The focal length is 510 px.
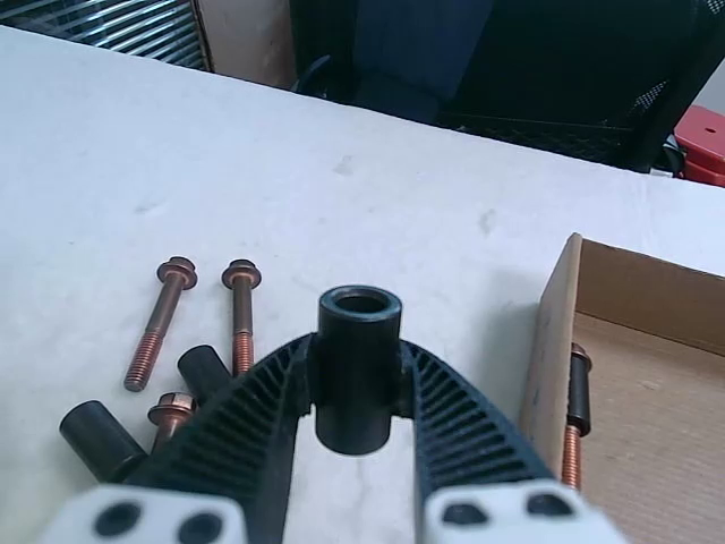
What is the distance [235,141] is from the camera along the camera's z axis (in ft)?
1.25

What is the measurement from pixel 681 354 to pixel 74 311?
315mm

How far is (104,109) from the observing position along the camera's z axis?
0.39 metres

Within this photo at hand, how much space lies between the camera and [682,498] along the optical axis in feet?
0.71

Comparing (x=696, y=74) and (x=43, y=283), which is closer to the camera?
(x=43, y=283)

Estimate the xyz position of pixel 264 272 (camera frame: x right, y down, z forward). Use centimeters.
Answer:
(-6.0, 0.0, 28.5)

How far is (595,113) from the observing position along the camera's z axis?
25.01 inches

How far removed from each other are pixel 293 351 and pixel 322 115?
13.17 inches

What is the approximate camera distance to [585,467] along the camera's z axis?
0.22 metres

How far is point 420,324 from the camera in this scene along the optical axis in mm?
270

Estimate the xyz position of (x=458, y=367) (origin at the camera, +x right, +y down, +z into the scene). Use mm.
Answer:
(43, 47, 253)

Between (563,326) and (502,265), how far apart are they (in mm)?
101

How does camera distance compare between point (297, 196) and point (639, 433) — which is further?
point (297, 196)

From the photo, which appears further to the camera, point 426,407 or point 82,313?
point 82,313

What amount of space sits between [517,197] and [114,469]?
29.5 centimetres

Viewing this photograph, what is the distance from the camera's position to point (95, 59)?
452 mm

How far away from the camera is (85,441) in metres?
0.19

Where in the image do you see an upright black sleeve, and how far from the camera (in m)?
(359, 367), 0.118 m
